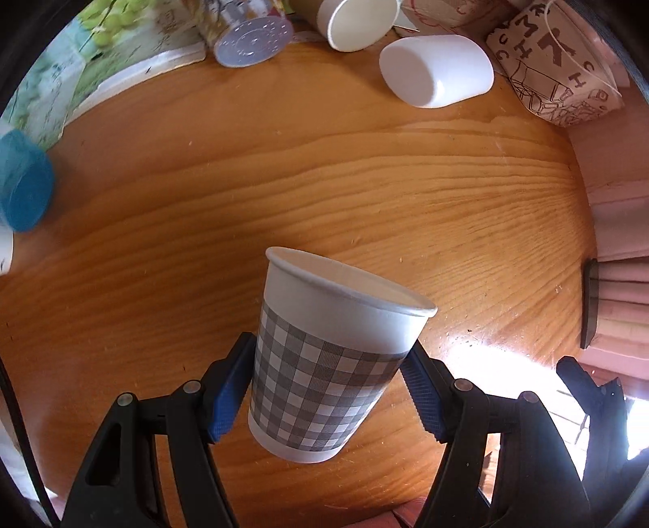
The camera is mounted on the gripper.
Pixel (x=321, y=431) is how far from the camera? 3.5 inches
Of pixel (x=302, y=345) and the wooden table at (x=324, y=182), which sits deeper in the scene? The wooden table at (x=324, y=182)
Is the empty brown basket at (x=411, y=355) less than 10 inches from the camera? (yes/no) I don't see any empty brown basket in this image.
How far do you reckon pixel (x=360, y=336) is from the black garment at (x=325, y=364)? I can't tell, because I don't see any black garment.
